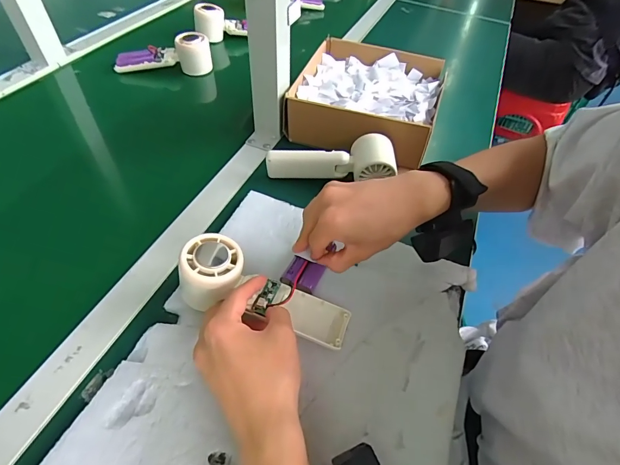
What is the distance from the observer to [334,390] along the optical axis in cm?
32.2

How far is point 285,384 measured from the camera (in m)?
0.251

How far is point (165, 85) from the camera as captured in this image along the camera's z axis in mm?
681

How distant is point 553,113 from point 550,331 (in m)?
1.360

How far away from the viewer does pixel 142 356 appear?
0.328m

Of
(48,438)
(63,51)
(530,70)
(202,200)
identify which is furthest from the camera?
(530,70)

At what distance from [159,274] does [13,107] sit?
0.469 meters

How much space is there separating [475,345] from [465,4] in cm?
128.4

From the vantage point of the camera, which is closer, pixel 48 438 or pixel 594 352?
pixel 594 352

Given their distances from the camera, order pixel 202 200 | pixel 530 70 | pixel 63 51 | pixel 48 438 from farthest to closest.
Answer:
pixel 530 70
pixel 63 51
pixel 202 200
pixel 48 438

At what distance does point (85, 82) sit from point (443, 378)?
0.742m

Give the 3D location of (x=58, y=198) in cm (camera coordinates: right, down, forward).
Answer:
(-44.9, -6.1, 66.7)

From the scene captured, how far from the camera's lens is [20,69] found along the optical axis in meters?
0.631

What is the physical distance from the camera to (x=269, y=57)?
0.458 meters

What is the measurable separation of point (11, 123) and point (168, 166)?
0.266 m

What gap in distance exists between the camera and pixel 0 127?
1.964ft

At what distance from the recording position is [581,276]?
268 millimetres

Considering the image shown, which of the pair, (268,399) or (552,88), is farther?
(552,88)

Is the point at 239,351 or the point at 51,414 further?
the point at 51,414

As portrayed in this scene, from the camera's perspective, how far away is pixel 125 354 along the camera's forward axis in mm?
335

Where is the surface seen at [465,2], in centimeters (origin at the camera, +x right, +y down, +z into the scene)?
(54.3, -80.2, 127.7)

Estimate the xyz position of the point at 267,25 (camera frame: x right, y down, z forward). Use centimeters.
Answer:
(-4.9, -24.1, 43.0)

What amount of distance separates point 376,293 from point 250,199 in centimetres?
19.1
